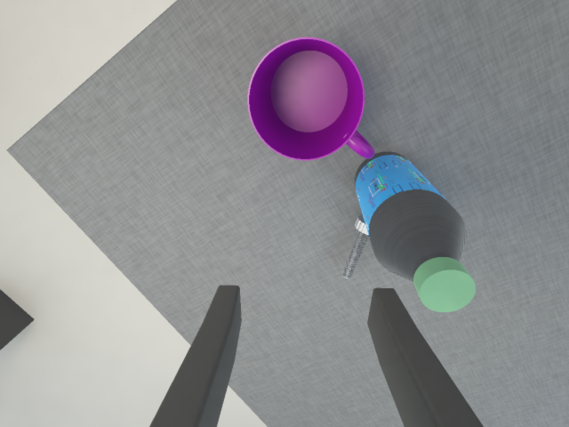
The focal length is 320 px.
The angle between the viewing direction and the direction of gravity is 26 deg.
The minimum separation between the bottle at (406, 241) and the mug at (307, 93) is 1.6 centimeters.
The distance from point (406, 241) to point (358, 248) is 16.5 centimeters.
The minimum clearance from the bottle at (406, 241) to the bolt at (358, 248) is 1.3 centimeters.
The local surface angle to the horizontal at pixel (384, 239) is 63 deg.
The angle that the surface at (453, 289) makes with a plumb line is 90 deg.
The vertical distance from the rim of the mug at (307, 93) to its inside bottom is 9.3 centimeters.
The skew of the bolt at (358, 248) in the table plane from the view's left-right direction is 75 deg.
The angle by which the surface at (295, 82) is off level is 0 deg.
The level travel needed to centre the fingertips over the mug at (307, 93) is 6.9 centimeters.
